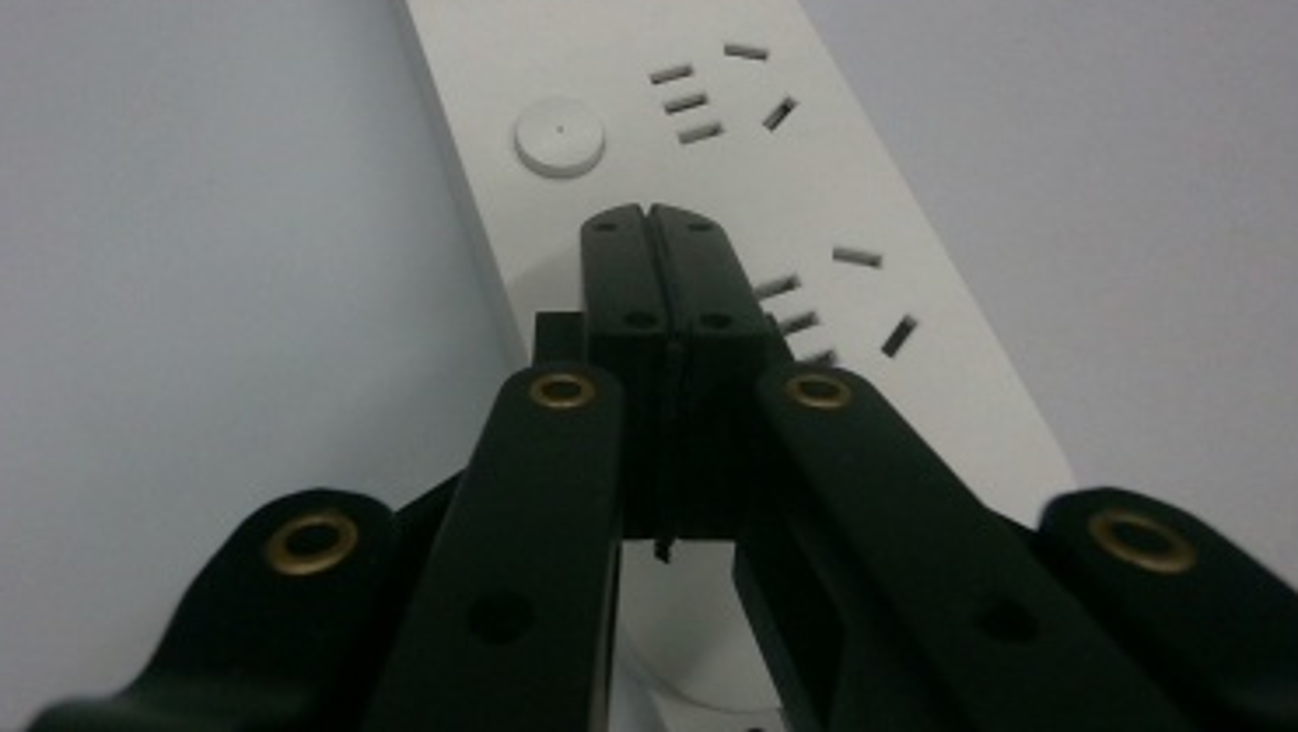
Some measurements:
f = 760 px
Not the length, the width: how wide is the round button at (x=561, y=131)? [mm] Probably around 14 mm.
